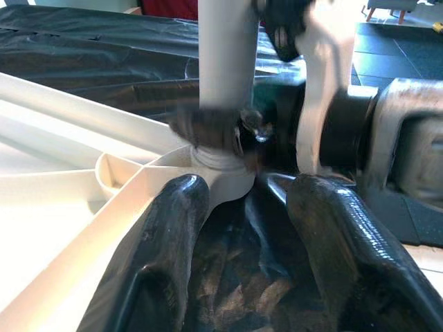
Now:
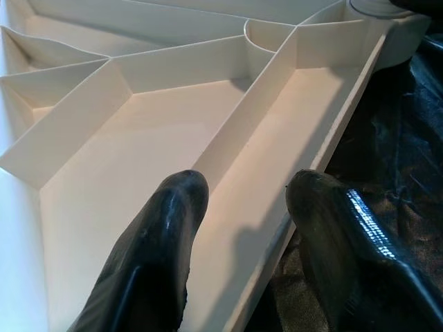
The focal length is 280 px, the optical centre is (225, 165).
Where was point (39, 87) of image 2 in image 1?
out of view
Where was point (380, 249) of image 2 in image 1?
on the gripper
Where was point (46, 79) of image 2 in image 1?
out of view
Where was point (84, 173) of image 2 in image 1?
out of view
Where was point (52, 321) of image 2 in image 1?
out of view
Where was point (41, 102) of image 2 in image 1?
out of view
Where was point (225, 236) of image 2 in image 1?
out of view
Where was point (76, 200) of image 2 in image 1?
out of view
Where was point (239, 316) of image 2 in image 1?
out of view
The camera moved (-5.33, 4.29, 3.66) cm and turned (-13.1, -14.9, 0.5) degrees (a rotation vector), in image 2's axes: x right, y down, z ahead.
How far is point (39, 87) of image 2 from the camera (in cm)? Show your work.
In image 1: out of view, so can't triangulate
Depth by eye ≈ 22.7 cm
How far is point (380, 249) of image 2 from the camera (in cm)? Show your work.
In image 1: it moves with the camera, so can't triangulate
Depth by eye ≈ 5.7 cm
